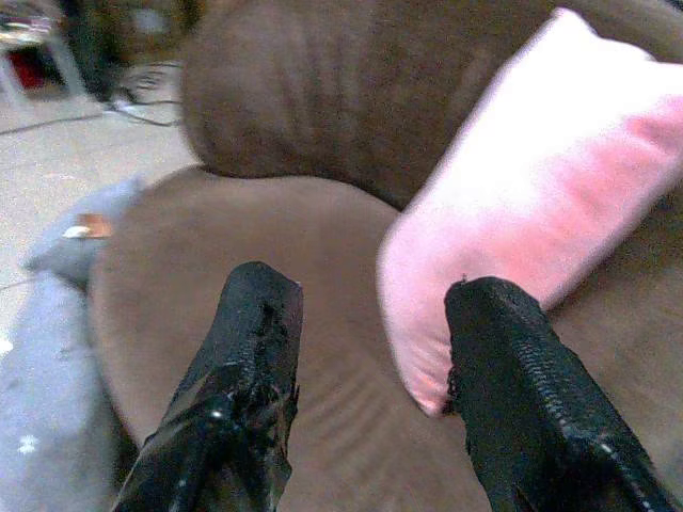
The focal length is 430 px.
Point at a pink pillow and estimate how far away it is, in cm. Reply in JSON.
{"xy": [534, 181], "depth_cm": 36.1}
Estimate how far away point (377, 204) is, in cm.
80.3
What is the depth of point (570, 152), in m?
0.339
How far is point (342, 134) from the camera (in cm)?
79.2
